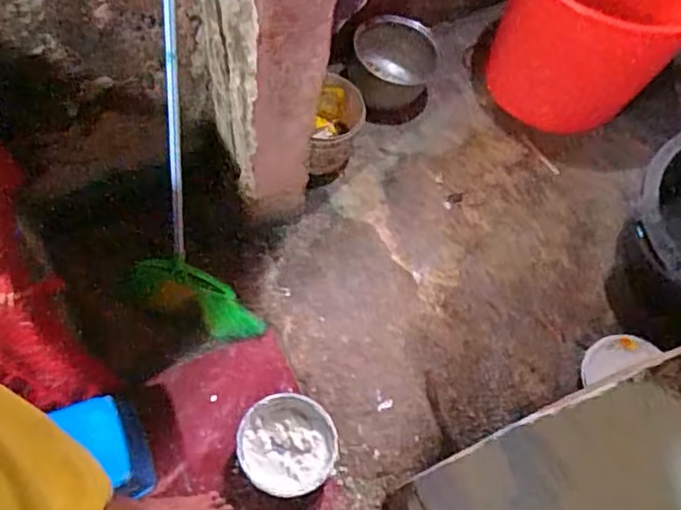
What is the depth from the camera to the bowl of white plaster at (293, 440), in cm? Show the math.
Opposite edges: (286, 393), (286, 500)
Real size across the line of sight ≈ 22.5 cm
Apparent size = 500 - 393 = 107 px
Focal length ≈ 620 px
Distance from the camera = focal length · real size / apparent size = 620 · 22.5 / 107 = 130.4 cm
